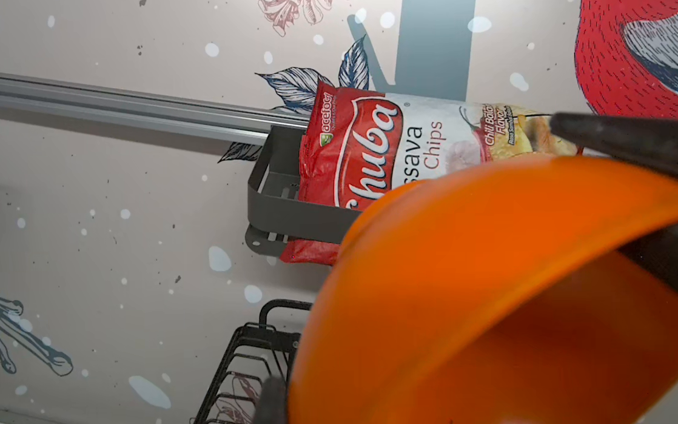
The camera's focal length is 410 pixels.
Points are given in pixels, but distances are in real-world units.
The segment joining the point at (259,271) and the point at (157,298) has a length of 14.4 cm.
Between the point at (669,255) and the point at (1,121), the nearer to the camera turns out to be the point at (669,255).
Seen from the camera, the point at (674,377) lies at a depth of 12.3 cm.
The distance of the point at (669,255) from the point at (626,60) is about 51.0 cm.
Comparing the point at (157,298) and the point at (111,107), the smaller distance from the camera belongs to the point at (111,107).
